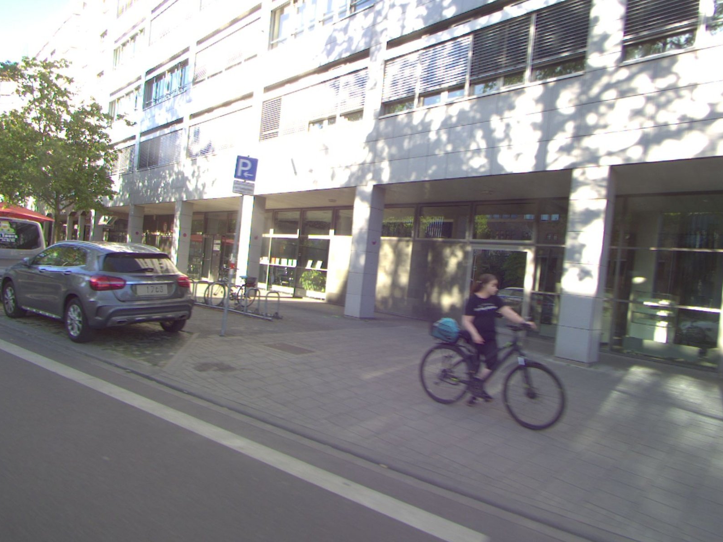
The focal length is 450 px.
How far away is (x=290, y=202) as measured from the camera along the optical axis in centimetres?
1679

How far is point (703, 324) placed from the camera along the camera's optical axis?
1474cm

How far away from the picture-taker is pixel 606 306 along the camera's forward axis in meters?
10.6

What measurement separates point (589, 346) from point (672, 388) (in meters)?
1.40

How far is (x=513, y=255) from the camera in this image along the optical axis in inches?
538

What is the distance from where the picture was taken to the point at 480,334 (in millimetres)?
5386

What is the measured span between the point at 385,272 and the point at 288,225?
14220 mm

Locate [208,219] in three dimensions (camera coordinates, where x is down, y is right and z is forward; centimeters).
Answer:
(-295, -917, 2689)

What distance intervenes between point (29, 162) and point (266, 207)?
1028 cm

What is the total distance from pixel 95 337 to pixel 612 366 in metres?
9.71

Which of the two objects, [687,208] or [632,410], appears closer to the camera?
[632,410]

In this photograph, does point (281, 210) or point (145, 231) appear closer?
point (281, 210)

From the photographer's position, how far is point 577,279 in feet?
28.2

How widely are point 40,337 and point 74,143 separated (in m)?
17.0

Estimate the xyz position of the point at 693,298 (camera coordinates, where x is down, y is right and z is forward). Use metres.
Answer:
(0.89, 11.13, 14.93)

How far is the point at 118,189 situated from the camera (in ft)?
87.6

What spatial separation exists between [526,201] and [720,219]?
5.24 meters

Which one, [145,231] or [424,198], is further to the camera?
[145,231]

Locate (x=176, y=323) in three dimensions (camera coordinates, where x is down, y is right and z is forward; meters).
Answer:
(0.87, -3.19, 7.67)

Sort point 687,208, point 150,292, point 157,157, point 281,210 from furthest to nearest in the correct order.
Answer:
point 157,157 → point 281,210 → point 687,208 → point 150,292

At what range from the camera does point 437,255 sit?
1387cm

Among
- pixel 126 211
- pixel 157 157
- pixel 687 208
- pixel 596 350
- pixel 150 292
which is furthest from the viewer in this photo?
pixel 126 211

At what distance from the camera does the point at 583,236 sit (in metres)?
8.58
